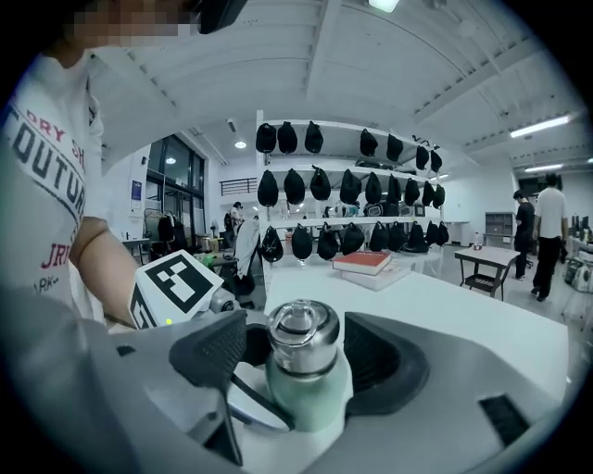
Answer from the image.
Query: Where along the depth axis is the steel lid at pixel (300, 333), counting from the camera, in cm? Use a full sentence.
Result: The steel lid at pixel (300, 333) sits 7.8 centimeters from the camera.
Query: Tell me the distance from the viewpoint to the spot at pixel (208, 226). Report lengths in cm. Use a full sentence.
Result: The spot at pixel (208, 226) sits 554.4 centimeters from the camera.
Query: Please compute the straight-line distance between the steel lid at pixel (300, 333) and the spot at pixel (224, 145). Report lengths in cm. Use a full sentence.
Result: The 3D distance between the steel lid at pixel (300, 333) and the spot at pixel (224, 145) comes to 724.0 centimeters.
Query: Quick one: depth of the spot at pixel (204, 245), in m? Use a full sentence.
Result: Looking through the camera, the spot at pixel (204, 245) is about 4.773 meters away.
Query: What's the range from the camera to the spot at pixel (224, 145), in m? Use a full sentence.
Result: The z-distance from the camera to the spot at pixel (224, 145) is 4.991 meters.
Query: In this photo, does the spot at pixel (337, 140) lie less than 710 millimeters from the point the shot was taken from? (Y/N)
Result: N.
